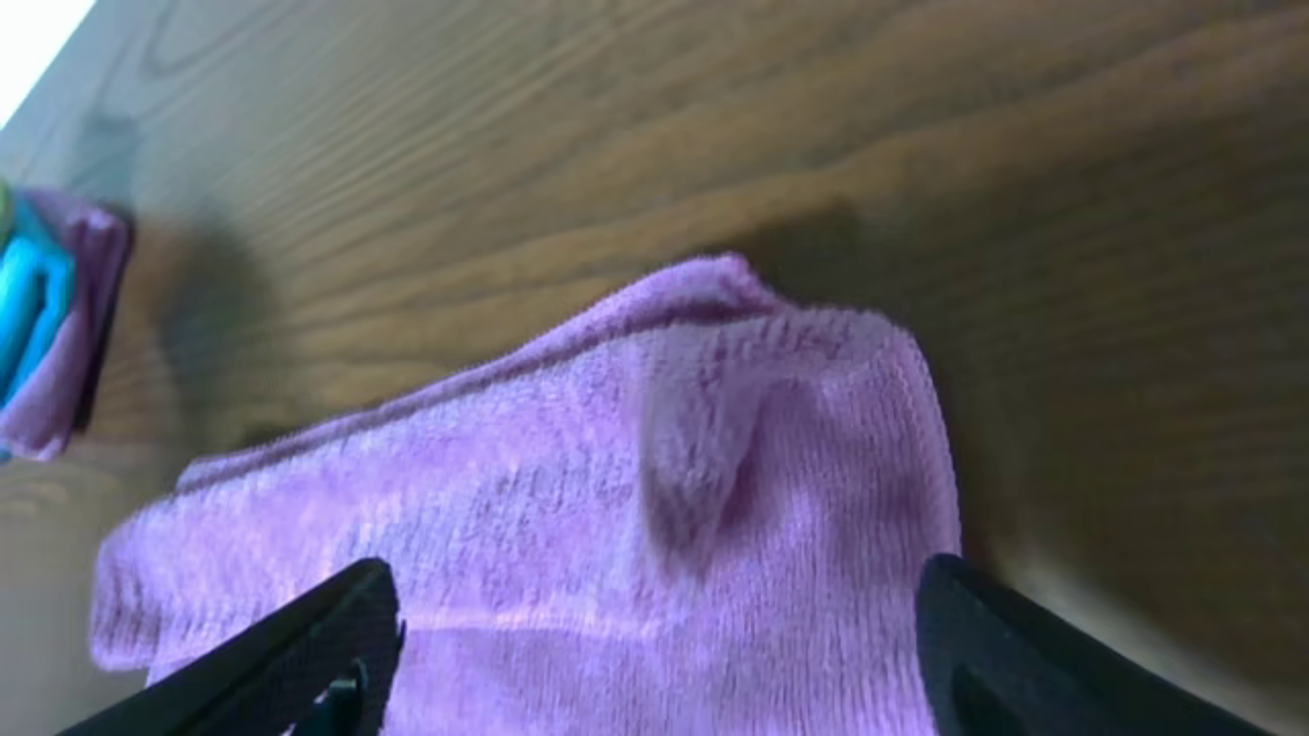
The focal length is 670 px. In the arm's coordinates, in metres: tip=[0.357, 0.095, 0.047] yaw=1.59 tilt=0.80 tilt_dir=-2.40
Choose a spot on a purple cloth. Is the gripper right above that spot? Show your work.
Purple cloth: at (651, 508)
Spot straight below the gripper: (784, 565)
Error right in the picture ≈ -0.022 m
Error up in the picture ≈ 0.011 m
Picture right, in the arm's axes = (cos(yaw), sin(yaw)) = (cos(1.59), sin(1.59)) = (-0.019, 1.000)
Picture up, in the arm's axes = (-sin(yaw), cos(yaw)) = (-1.000, -0.019)
Move = error right × picture right + error up × picture up = -0.022 × (-0.019, 1.000) + 0.011 × (-1.000, -0.019) = (-0.011, -0.022) m
New position = tip + move = (0.357, 0.095) + (-0.011, -0.022) = (0.346, 0.073) m
Length of the move = √((-0.011)² + (-0.022)²) = 0.025 m
Lined up (within 0.02 m)? 0.025 ≥ 0.02, so no
